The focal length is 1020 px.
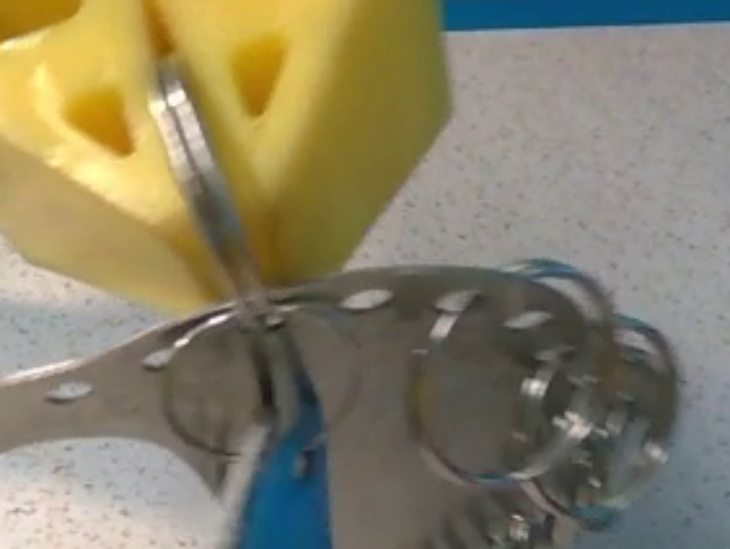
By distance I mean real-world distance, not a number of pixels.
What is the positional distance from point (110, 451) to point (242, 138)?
32.4 centimetres

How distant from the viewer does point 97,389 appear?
0.087 m

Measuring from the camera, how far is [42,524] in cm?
35.1

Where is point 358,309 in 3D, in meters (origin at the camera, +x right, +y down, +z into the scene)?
(-0.001, 0.003, 0.091)

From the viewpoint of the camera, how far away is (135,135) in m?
0.082

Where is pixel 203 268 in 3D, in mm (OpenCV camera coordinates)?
(-13, 0, 81)

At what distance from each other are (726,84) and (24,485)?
497 millimetres

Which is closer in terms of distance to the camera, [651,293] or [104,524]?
[104,524]

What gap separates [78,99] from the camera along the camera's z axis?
0.270 ft

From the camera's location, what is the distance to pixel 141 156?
81 millimetres

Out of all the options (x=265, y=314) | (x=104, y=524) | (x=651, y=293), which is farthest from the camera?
(x=651, y=293)

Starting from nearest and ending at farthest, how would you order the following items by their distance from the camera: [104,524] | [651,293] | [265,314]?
[265,314] → [104,524] → [651,293]

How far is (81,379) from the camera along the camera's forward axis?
0.284ft

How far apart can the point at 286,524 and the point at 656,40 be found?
66.4 centimetres

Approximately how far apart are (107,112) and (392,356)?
0.110 ft

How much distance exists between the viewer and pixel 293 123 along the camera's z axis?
8.1cm

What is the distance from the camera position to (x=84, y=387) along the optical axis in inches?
3.42

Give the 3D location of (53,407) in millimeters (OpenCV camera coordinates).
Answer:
(-28, 12, 88)

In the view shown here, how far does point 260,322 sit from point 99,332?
1.194ft

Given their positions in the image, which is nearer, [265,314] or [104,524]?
[265,314]

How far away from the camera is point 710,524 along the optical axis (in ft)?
1.250

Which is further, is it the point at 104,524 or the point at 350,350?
the point at 104,524
